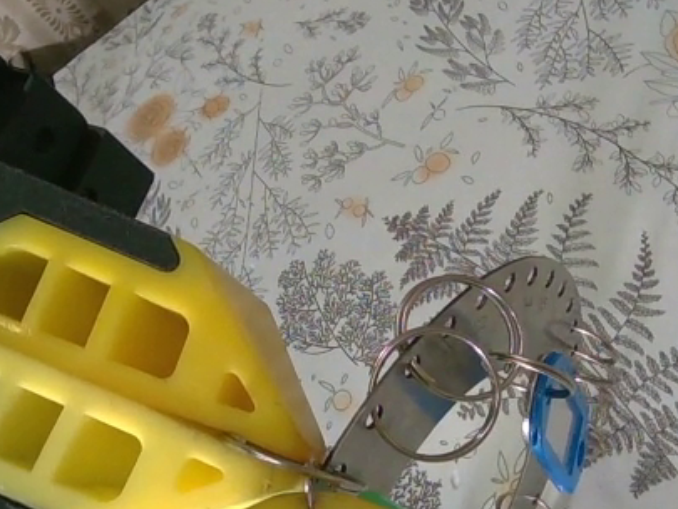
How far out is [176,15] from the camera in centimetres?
49.6

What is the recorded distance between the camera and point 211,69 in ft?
1.440

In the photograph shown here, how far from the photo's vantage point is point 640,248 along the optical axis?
0.833ft

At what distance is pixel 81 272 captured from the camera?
3.81 inches

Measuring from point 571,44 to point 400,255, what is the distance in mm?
131

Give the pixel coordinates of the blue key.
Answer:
(553,427)

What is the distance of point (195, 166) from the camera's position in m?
0.395

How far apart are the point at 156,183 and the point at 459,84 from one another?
0.191 metres

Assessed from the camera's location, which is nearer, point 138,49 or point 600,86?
point 600,86

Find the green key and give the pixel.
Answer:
[375, 499]

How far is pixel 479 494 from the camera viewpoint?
23.2 cm

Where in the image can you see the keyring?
(516, 313)

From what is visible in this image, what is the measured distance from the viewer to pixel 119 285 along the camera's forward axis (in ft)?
0.317

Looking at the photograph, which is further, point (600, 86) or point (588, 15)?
point (588, 15)

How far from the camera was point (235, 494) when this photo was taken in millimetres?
91

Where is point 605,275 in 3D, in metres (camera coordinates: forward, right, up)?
(0.254, 0.101, -0.008)

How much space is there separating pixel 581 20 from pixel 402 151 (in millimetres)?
105

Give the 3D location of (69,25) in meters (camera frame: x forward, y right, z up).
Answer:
(0.595, -0.249, 0.211)

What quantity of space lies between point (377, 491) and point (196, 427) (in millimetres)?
32

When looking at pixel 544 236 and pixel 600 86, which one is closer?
pixel 544 236
